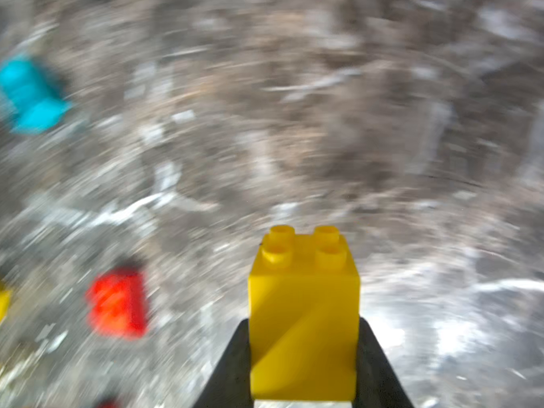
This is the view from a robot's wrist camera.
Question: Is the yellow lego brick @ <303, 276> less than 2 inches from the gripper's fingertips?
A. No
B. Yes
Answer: B.

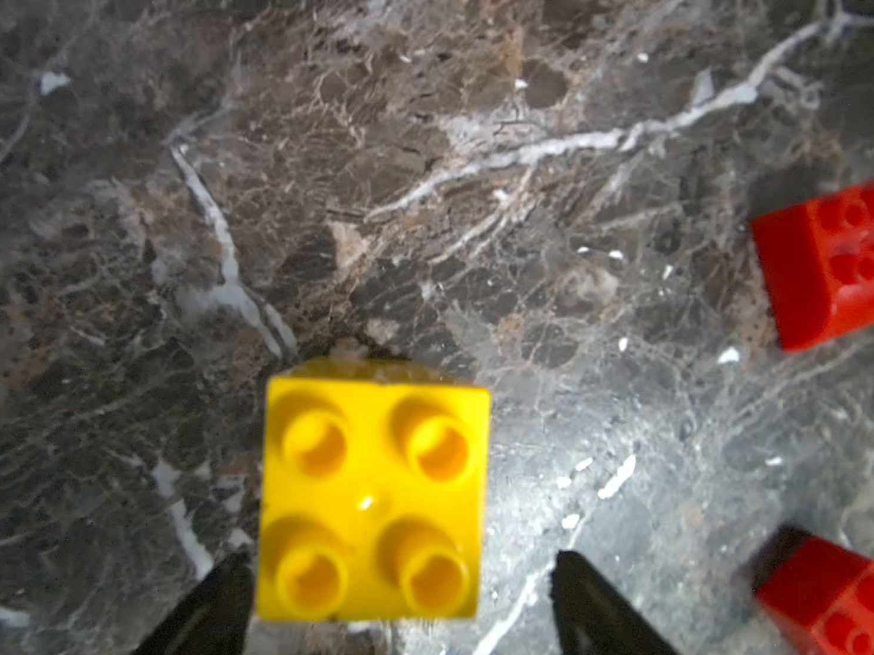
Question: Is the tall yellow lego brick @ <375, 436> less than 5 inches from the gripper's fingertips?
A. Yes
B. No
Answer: A.

